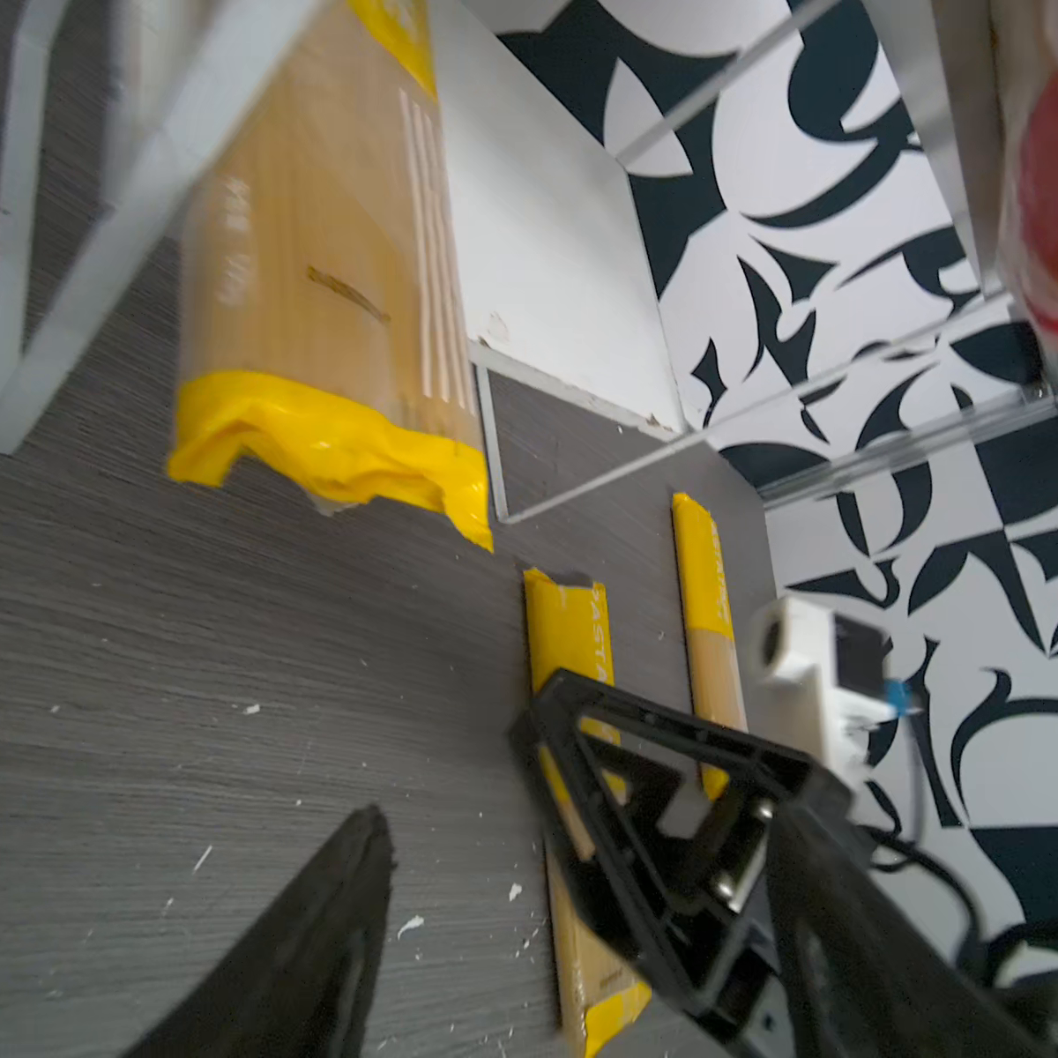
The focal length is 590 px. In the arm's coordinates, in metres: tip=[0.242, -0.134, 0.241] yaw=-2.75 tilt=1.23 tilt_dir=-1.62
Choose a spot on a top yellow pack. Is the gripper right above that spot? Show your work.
Top yellow pack: at (326, 365)
Going straight down, the gripper lands at: (91, 883)
Error right in the picture ≈ -0.040 m (as if seen from straight overhead; perspective puts the point's pixel right of the landing spot)
Error up in the picture ≈ 0.094 m
Picture right, in the arm's axes = (cos(yaw), sin(yaw)) = (cos(-2.75), sin(-2.75)) = (-0.924, -0.382)
Picture up, in the arm's axes = (-sin(yaw), cos(yaw)) = (0.382, -0.924)
Move = error right × picture right + error up × picture up = -0.040 × (-0.924, -0.382) + 0.094 × (0.382, -0.924) = (0.073, -0.072) m
Target = tip + move = (0.242, -0.134) + (0.073, -0.072) = (0.315, -0.206) m
Distance to move = √(0.073² + (-0.072)²) = 0.103 m
Lined up (within 0.02 m)? 0.103 ≥ 0.02, so no
